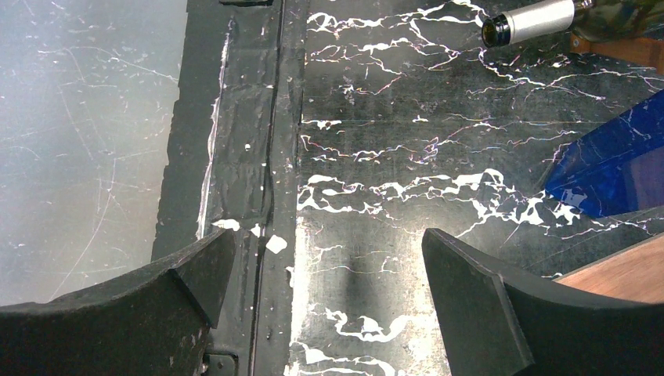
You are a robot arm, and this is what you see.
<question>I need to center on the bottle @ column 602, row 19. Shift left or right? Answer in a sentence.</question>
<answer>Relative to the end effector, the bottle @ column 602, row 19 falls on the right.</answer>
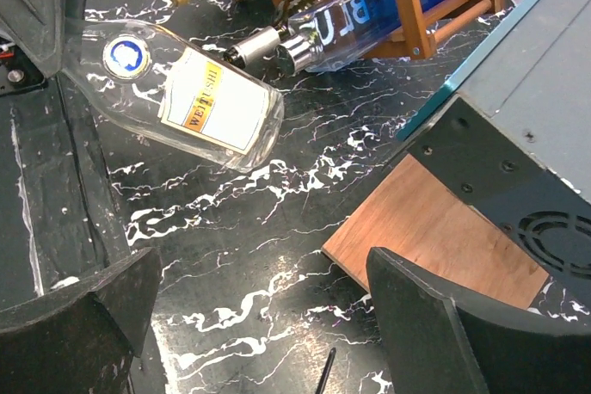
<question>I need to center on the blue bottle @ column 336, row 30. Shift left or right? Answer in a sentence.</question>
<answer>Relative to the end effector, the blue bottle @ column 336, row 30 falls on the right.</answer>
